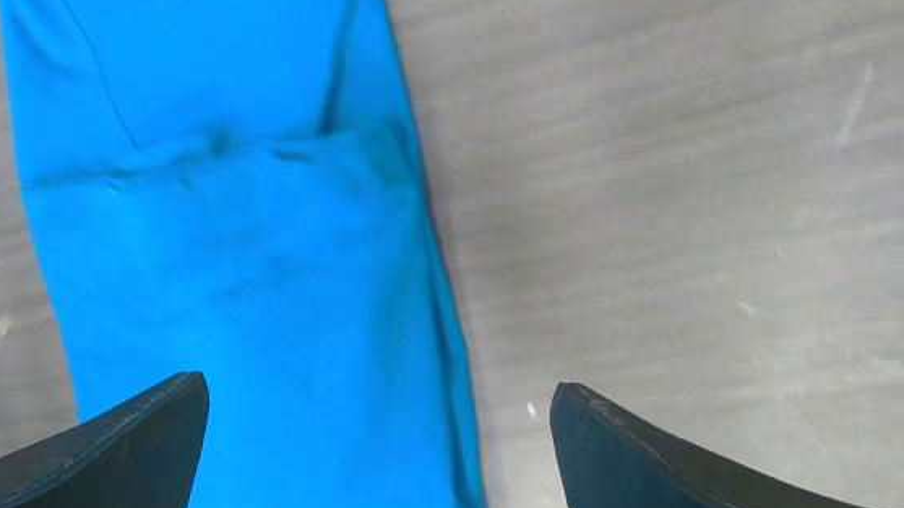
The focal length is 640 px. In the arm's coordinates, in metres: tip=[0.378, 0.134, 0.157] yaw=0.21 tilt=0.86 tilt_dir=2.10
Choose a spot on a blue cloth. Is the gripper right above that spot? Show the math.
Blue cloth: pixel (219, 171)
Where the gripper would land: (488, 343)
Gap right in the image ≈ -0.117 m
Gap up in the image ≈ 0.075 m
Image right, in the arm's axes = (cos(yaw), sin(yaw)) = (cos(0.21), sin(0.21)) = (0.978, 0.208)
Image up, in the arm's axes = (-sin(yaw), cos(yaw)) = (-0.208, 0.978)
Move = gap right × image right + gap up × image up = -0.117 × (0.978, 0.208) + 0.075 × (-0.208, 0.978) = (-0.130, 0.049) m
New position = tip + move = (0.378, 0.134) + (-0.130, 0.049) = (0.248, 0.183) m
Distance to move = √((-0.130)² + 0.049²) = 0.139 m
Lined up (within 0.02 m)? 0.139 ≥ 0.02, so no
